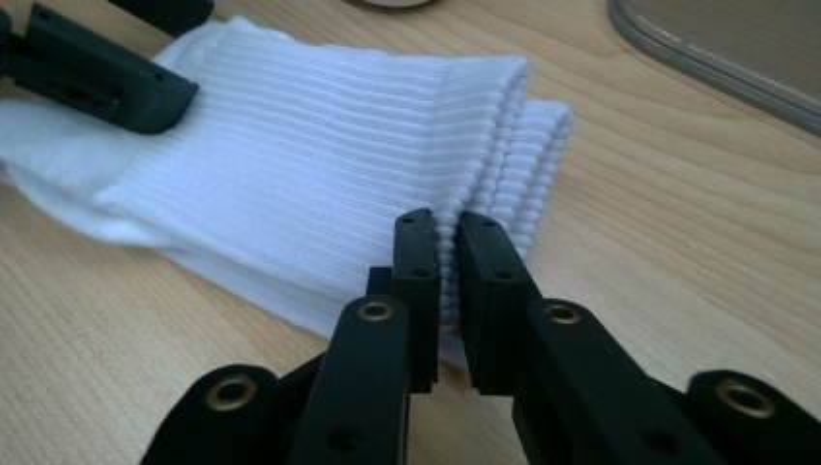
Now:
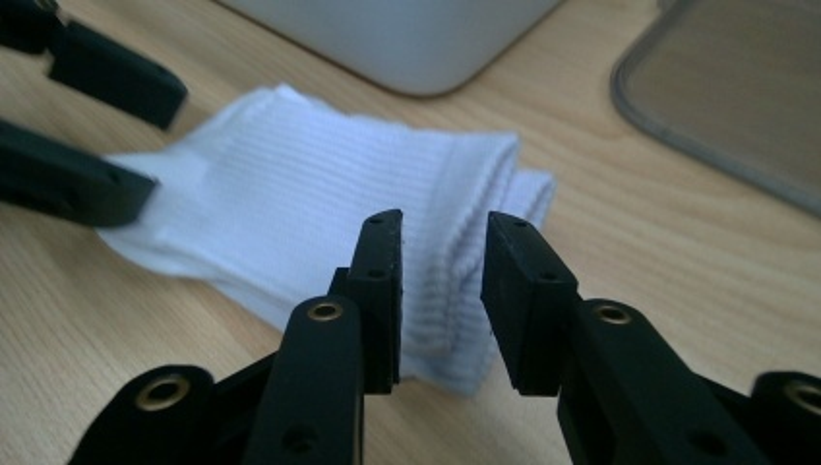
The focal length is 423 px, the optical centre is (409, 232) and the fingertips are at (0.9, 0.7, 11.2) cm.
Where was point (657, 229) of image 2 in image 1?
[652, 152]
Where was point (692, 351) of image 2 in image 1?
[683, 280]
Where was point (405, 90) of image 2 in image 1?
[374, 2]
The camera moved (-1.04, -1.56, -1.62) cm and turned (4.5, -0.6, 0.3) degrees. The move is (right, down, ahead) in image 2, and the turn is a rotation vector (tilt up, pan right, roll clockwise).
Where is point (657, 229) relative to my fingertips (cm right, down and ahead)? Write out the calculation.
Match in image 1: (652, 152)
Lens distortion: small
With the camera's turn undone = (652, 152) rotated by (-4.5, 0.6, -0.3) degrees = (655, 184)
Shift in y = 184 − 229 = -45 px
Pixels from centre = 184 − 232 = -48 px
Depth = (focal length × move down − pixels from centre × move ahead) ÷ shift = (423 × (-1.56) − (-48) × (-1.62)) ÷ (-45) = (-659.88 − 77.76) ÷ (-45) = -737.64 ÷ (-45) = 16.4 cm
Right of the camera = (x − centre x) × depth ÷ focal length = (657 − 409) × 16.4 ÷ 423 = 9.6 cm
Down from the camera = (y − centre y) × depth ÷ focal length = (229 − 232) × 16.4 ÷ 423 = -0.1 cm
Offset = (right, down, depth) − fingertips = (9.6, -0.1, 16.4) − (0.9, 0.7, 11.2) = (8.7, -0.8, 5.2) cm
Between the fingers? no
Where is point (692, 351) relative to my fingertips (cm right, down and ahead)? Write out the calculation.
Match in image 1: (683, 280)
Lens distortion: small
With the camera's turn undone = (683, 280) rotated by (-4.5, 0.6, -0.3) degrees = (693, 313)
Shift in y = 313 − 351 = -38 px
Pixels from centre = 313 − 232 = 81 px
Depth = (focal length × move down − pixels from centre × move ahead) ÷ shift = (423 × (-1.56) − 81 × (-1.62)) ÷ (-38) = (-659.88 − (-131.22)) ÷ (-38) = -528.66 ÷ (-38) = 13.9 cm
Right of the camera = (x − centre x) × depth ÷ focal length = (692 − 409) × 13.9 ÷ 423 = 9.3 cm
Down from the camera = (y − centre y) × depth ÷ focal length = (351 − 232) × 13.9 ÷ 423 = 3.9 cm
Offset = (right, down, depth) − fingertips = (9.3, 3.9, 13.9) − (0.9, 0.7, 11.2) = (8.4, 3.2, 2.7) cm
Between the fingers? no
